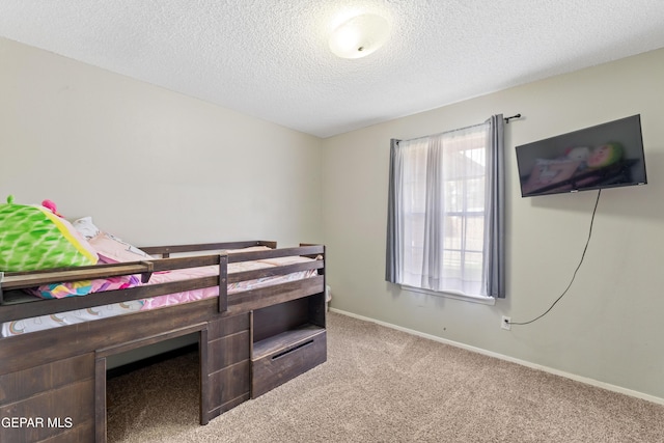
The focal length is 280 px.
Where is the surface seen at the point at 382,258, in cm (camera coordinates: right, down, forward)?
(60, 44, 333)

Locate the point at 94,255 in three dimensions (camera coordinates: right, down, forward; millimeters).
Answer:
(-1194, 172, 1416)

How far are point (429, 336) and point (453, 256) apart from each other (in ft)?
2.93

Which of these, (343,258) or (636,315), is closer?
(636,315)

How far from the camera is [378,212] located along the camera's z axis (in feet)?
11.0

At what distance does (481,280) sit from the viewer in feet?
8.32

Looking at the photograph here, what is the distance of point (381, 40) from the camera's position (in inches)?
64.0

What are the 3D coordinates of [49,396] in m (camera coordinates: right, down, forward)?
(-1.23, 0.76, 1.22)

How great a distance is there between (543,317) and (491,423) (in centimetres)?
109

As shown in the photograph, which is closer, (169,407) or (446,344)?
(169,407)

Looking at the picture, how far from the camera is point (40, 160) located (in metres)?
1.91

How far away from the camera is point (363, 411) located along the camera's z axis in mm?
1762

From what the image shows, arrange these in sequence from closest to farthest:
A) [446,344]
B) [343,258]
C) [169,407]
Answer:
[169,407] → [446,344] → [343,258]

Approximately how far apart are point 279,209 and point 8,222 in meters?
2.36

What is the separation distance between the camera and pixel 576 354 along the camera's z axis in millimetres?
2148

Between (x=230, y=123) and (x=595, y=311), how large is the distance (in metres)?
3.56

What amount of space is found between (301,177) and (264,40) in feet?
6.46

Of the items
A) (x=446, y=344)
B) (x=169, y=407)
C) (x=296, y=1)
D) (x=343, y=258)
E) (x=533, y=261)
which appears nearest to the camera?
(x=296, y=1)

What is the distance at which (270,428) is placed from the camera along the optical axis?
161 cm

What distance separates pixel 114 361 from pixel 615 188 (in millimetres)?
3885

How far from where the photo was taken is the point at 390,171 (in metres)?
3.18

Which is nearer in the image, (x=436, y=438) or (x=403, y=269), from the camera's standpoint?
(x=436, y=438)

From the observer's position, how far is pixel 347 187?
12.1 feet
